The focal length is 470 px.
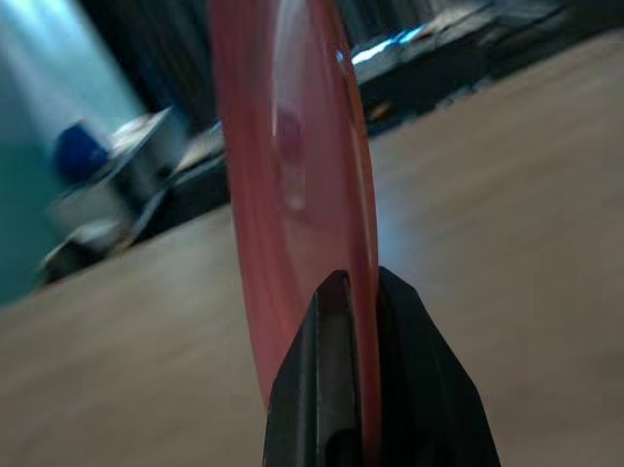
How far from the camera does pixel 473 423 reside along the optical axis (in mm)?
67

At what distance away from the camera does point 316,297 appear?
8.5 centimetres

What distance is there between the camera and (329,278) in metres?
0.091

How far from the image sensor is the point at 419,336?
77 mm

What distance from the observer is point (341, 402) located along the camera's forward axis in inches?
2.62

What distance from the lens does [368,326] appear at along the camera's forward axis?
7.7cm

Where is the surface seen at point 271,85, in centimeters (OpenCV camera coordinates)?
(-1.3, -4.9, 15.2)

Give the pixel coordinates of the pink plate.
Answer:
(288,169)

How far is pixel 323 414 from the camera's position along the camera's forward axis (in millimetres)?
66

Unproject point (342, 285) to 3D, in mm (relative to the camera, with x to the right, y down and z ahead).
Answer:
(6, 10, 87)

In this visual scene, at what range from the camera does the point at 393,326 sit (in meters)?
0.079

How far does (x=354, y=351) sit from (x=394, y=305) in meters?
0.013
